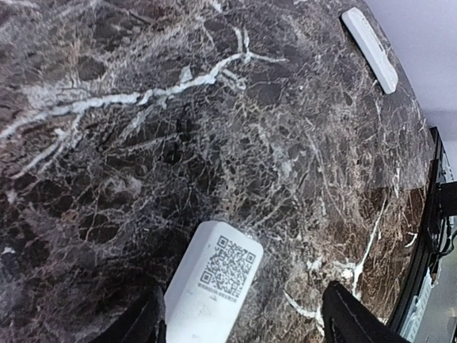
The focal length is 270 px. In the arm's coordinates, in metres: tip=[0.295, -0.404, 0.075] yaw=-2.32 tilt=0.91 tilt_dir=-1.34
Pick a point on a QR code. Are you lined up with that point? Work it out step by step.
QR code: pixel (228, 267)
Where the gripper would land, going straight down: (203, 285)
Error right in the picture ≈ 0.013 m
Error up in the picture ≈ 0.008 m
Picture right, in the arm's axes = (cos(yaw), sin(yaw)) = (cos(-2.32), sin(-2.32)) = (-0.681, -0.732)
Picture up, in the arm's axes = (-sin(yaw), cos(yaw)) = (0.732, -0.681)
Move = error right × picture right + error up × picture up = 0.013 × (-0.681, -0.732) + 0.008 × (0.732, -0.681) = (-0.003, -0.015) m
New position = tip + move = (0.295, -0.404) + (-0.003, -0.015) = (0.292, -0.419) m
Length of the move = √((-0.003)² + (-0.015)²) = 0.015 m
Lined up (within 0.02 m)? 0.015 < 0.02, so yes
